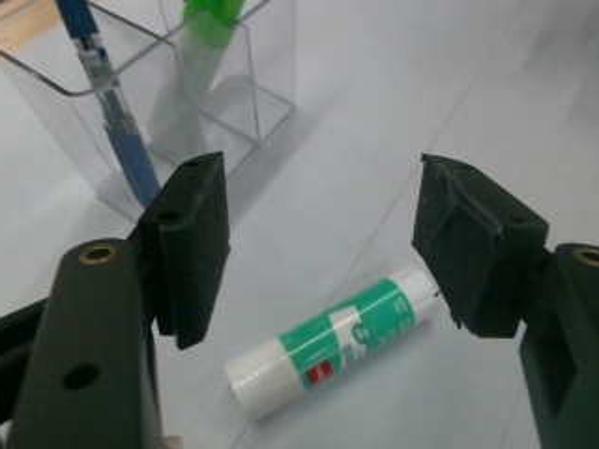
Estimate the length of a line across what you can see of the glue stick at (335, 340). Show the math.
Real size ≈ 2.2 cm
Opposite edges: (321, 315), (348, 363)
Apparent size = √((348 − 321)² + (363 − 315)²) = 55 px
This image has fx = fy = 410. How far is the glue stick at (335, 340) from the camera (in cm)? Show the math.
Distance from the camera = focal length × real size / apparent size = 410 × 2.2 / 55 = 16.4 cm
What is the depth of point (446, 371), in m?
0.182
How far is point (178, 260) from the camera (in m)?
0.081
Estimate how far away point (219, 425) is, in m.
0.173
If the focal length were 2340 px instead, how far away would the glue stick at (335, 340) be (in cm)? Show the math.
Distance from the camera = focal length × real size / apparent size = 2340 × 2.2 / 55 = 93.6 cm
